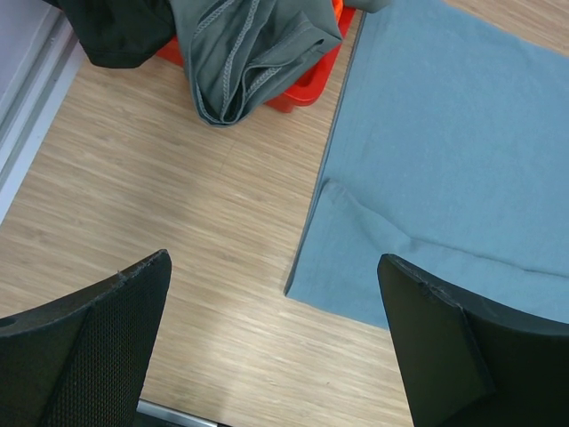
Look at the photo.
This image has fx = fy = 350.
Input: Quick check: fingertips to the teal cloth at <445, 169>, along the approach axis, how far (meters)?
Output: 0.22 meters.
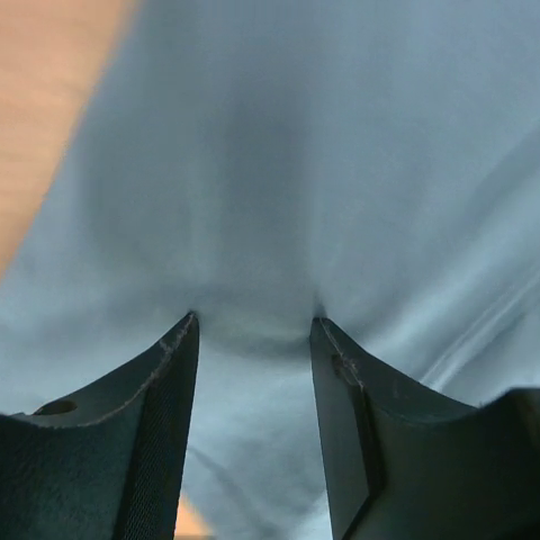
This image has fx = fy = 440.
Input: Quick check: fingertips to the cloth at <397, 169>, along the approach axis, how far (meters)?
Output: 0.02 meters.
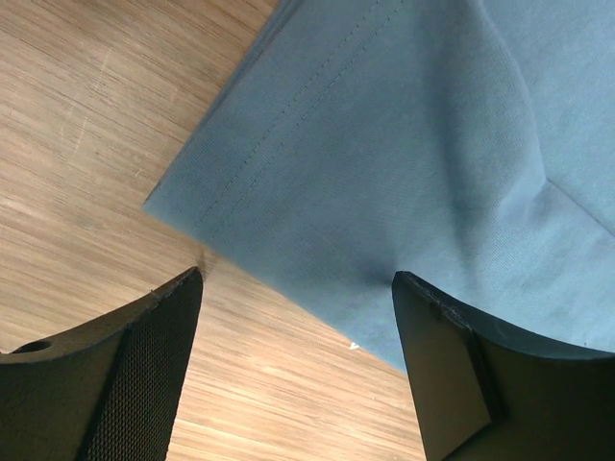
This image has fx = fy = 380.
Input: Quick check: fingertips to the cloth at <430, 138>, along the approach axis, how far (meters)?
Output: 0.03 meters.
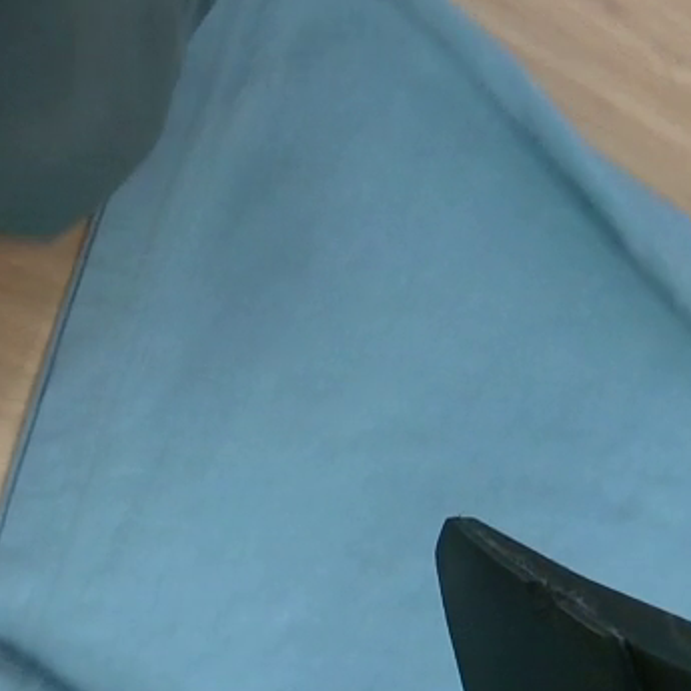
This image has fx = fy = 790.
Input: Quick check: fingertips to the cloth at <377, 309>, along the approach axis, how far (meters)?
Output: 0.12 meters.
